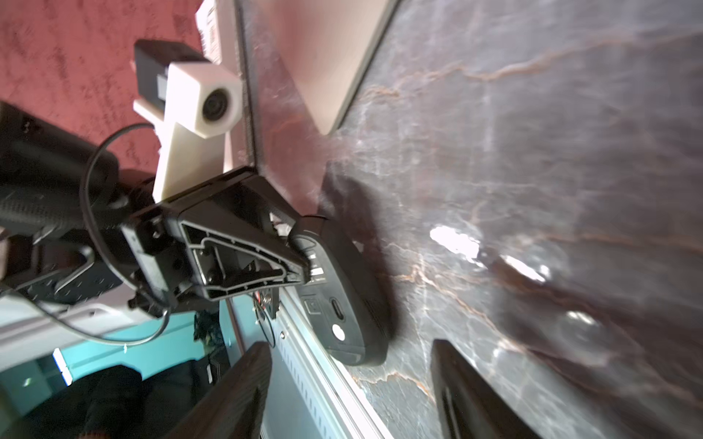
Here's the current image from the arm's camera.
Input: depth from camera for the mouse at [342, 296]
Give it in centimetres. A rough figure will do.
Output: Approximately 14 centimetres.
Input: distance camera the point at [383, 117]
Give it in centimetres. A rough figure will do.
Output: Approximately 14 centimetres.
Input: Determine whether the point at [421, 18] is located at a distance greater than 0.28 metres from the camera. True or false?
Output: False.
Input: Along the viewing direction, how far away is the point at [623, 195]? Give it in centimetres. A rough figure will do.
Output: Approximately 7 centimetres.
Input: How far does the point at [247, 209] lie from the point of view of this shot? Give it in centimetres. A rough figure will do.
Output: Approximately 19 centimetres.
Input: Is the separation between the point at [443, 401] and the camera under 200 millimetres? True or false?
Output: True.
